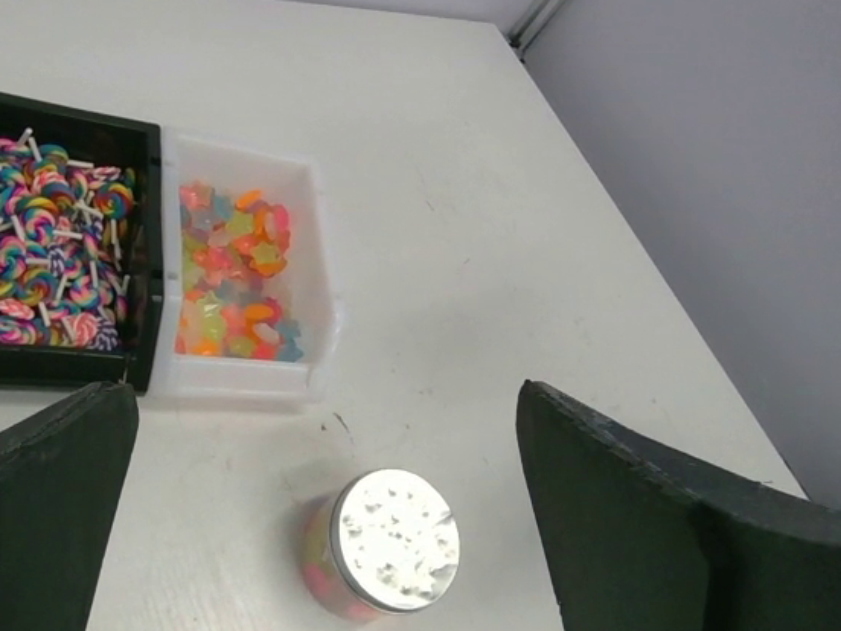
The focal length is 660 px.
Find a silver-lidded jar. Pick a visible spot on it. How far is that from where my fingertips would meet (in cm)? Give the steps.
Where the fingertips would meet: at (322, 398), depth ≈ 14.9 cm
Silver-lidded jar: at (380, 537), depth ≈ 39.0 cm
Forward = object depth - fingertip depth = 39.0 - 14.9 = 24.1 cm
Right of the fingertips ≈ 3.2 cm
Down from the fingertips ≈ 11.2 cm
Distance = √(forward² + right² + down²) = √(24.1² + 3.2² + 11.2²) = 26.8 cm
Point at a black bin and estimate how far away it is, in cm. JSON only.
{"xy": [107, 140], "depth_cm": 45.2}
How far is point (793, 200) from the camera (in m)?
0.692
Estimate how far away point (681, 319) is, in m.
0.747
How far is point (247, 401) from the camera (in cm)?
47.4
